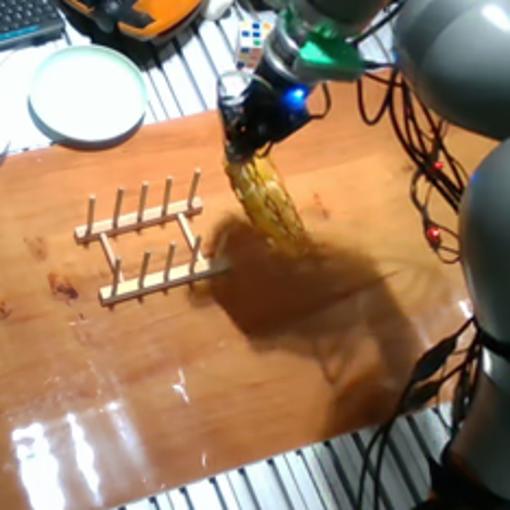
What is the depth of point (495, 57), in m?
0.84
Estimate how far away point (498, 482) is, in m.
0.92
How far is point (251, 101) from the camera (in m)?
1.21
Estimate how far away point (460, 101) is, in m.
0.87
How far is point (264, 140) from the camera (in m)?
1.27
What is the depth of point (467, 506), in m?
0.94
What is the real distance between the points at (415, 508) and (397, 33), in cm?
46.8
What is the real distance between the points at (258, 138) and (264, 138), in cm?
1.2
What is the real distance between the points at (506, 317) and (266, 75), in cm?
48.4
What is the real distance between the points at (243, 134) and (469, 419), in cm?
48.6
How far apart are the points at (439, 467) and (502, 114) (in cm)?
34.7
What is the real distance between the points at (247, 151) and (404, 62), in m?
0.40
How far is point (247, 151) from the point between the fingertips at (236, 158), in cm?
1.8
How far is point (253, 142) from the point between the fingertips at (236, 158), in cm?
3.6
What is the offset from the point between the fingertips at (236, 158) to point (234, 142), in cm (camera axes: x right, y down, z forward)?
-0.6, -1.4, -3.7
